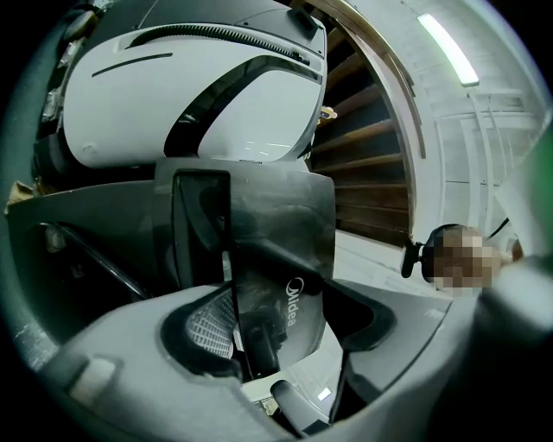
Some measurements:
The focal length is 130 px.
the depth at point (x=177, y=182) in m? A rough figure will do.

Approx. 0.08 m

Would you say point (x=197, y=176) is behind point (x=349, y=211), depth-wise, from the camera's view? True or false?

False

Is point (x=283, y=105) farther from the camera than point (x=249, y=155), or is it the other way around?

Point (x=249, y=155)

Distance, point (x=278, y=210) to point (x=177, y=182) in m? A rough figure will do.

Approx. 0.08 m

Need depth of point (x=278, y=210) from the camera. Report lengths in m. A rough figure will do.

Approx. 0.09 m

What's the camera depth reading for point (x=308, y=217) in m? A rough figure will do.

Approx. 0.10 m

